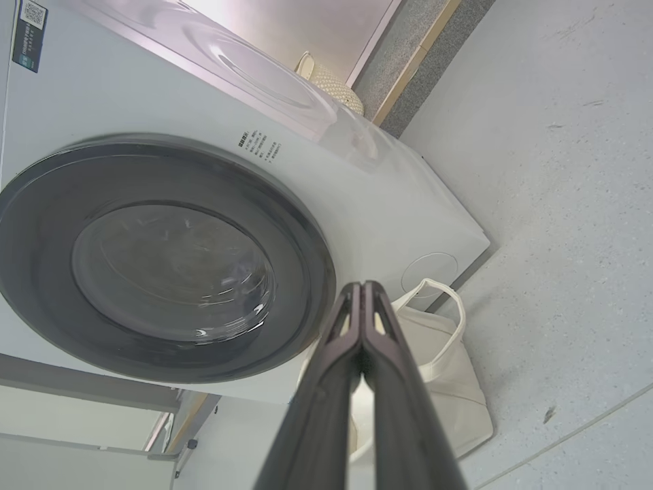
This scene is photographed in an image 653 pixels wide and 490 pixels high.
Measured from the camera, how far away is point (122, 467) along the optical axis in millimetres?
2076

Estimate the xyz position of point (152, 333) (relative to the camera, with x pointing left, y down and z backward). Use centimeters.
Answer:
(31.5, 16.1, -64.0)

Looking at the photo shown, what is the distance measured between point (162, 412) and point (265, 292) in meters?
2.320

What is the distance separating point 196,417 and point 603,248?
222.6cm

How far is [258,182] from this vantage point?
0.428m

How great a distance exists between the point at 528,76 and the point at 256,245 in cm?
68.3

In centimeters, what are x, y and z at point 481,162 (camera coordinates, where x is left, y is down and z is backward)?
(-34.8, -18.7, -72.5)

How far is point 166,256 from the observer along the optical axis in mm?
557

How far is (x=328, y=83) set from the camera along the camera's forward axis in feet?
3.494

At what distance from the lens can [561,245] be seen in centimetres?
48.7

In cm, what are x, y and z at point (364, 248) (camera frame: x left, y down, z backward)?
(-6.3, 0.7, -55.4)

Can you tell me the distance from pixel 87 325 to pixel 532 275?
2.424 ft

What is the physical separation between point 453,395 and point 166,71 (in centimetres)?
54.3

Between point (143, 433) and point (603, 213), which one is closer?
point (603, 213)

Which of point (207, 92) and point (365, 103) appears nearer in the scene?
point (207, 92)

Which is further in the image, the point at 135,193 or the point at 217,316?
the point at 217,316

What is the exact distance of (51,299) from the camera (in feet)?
1.782

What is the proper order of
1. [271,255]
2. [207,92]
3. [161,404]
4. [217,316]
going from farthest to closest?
[161,404] → [217,316] → [271,255] → [207,92]

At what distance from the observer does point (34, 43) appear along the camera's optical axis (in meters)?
0.351

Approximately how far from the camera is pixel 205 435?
1.986 meters

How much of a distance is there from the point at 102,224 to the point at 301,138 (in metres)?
0.306

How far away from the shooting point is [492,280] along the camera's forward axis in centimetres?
58.2

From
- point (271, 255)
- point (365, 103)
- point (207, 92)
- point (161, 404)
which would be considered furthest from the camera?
point (161, 404)
